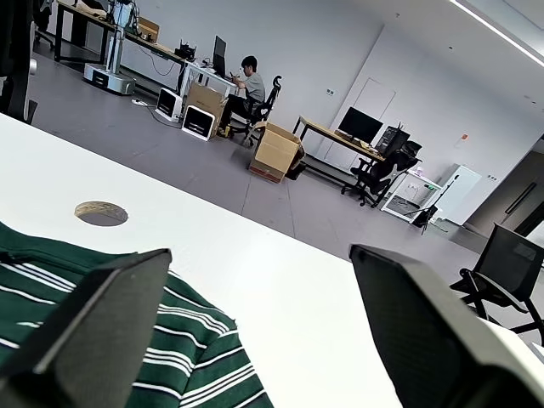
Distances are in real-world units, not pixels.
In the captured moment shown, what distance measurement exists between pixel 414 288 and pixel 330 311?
31.2 cm

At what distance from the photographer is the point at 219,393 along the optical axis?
0.203 metres

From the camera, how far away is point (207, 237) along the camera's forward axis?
365mm

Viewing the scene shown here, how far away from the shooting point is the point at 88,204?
0.324 metres

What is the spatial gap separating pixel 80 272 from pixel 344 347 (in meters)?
0.294

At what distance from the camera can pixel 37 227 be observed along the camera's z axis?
26.2 centimetres

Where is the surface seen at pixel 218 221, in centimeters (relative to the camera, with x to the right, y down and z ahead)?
(-7.9, -0.3, 40.5)

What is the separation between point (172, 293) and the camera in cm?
25.6

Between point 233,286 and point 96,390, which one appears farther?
point 233,286

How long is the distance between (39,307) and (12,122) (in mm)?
359

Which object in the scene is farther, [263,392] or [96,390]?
[263,392]

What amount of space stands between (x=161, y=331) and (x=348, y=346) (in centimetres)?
22.1

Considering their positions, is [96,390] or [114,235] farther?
[114,235]

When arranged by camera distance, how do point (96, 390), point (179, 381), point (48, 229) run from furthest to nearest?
point (48, 229)
point (179, 381)
point (96, 390)

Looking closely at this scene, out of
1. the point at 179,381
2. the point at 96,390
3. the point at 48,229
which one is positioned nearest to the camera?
the point at 96,390

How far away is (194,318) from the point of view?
242 millimetres

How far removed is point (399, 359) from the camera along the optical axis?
68 millimetres

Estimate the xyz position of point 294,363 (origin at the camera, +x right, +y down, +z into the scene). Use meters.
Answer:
(0.026, 0.145, 0.268)

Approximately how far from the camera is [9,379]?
0.043m

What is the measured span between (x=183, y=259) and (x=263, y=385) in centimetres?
16.4

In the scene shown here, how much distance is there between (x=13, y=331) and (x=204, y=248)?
0.197 m

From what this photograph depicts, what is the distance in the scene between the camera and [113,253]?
274 mm

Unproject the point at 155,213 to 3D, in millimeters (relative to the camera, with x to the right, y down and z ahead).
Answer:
(-158, -13, 360)
